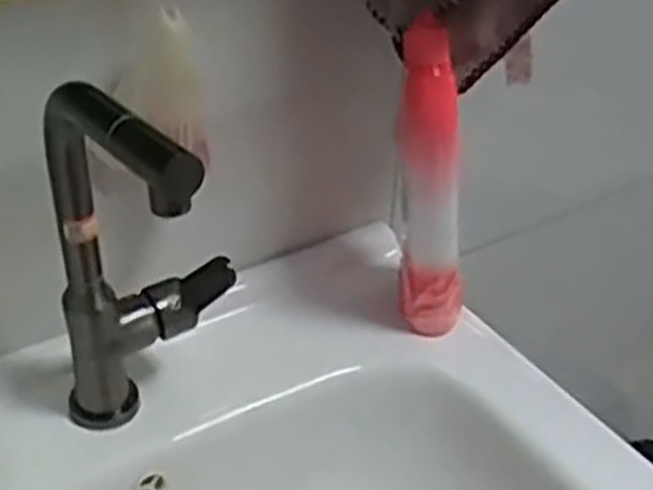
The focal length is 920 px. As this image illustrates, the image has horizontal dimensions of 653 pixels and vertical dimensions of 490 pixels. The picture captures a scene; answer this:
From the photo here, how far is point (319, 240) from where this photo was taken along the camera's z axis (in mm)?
884

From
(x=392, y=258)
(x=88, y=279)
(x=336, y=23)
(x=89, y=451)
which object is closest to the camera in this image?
(x=88, y=279)

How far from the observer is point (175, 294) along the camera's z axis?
68.4 cm

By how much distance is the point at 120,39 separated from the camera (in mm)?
631

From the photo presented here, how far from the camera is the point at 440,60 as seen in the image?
65.5 centimetres

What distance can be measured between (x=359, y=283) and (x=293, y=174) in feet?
0.387

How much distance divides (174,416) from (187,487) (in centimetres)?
5.5

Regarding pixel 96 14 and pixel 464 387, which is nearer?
pixel 96 14

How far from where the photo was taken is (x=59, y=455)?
0.670m

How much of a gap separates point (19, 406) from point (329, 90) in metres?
0.362

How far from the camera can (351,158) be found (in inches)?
33.11

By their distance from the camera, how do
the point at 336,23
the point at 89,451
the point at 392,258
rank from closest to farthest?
the point at 89,451
the point at 336,23
the point at 392,258

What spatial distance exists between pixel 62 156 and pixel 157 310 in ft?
0.537

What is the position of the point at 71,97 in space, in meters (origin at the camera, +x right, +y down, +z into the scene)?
(-0.138, -0.079, 0.497)

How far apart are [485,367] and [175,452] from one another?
0.256 meters

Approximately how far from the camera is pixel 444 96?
665 mm

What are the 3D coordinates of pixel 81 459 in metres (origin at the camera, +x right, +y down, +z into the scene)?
(-0.181, 0.159, 0.674)

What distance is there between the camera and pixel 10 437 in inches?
26.09

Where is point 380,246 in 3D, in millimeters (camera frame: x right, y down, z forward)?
(52, 2, 887)

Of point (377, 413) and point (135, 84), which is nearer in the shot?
point (135, 84)

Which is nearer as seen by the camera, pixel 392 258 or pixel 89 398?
pixel 89 398

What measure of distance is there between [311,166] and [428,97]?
0.203 metres

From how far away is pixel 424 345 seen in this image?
77.2 cm
